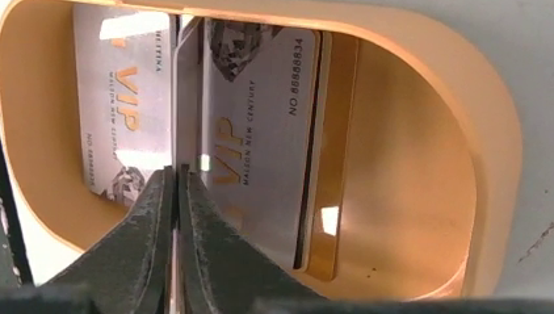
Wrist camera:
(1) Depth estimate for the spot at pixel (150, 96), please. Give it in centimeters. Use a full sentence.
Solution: From the lens, the spot at pixel (150, 96) is about 21.3 centimeters away.
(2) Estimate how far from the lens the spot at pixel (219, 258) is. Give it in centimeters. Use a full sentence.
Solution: The spot at pixel (219, 258) sits 8.9 centimeters from the camera.
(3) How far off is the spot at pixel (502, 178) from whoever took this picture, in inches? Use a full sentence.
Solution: Along the camera's viewing axis, the spot at pixel (502, 178) is 5.2 inches out.
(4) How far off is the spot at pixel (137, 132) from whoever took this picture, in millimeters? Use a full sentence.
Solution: The camera is separated from the spot at pixel (137, 132) by 223 millimeters.
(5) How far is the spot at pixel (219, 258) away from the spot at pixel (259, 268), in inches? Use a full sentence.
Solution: The estimated distance from the spot at pixel (259, 268) to the spot at pixel (219, 258) is 0.3 inches.
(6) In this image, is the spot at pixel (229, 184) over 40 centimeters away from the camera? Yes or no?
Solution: no
